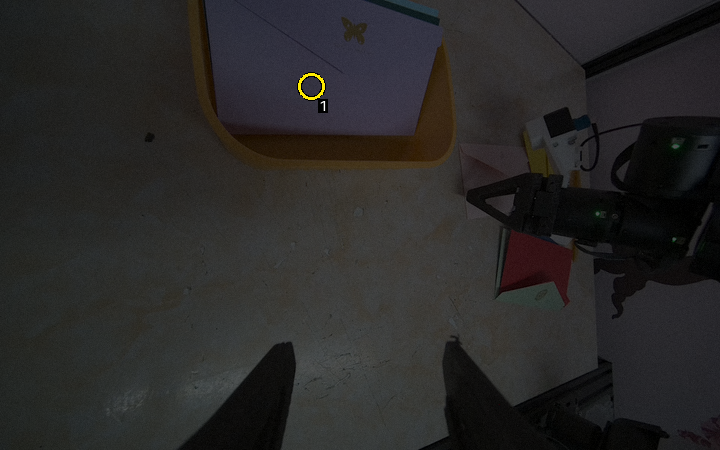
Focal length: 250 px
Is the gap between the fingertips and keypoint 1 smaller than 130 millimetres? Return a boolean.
False
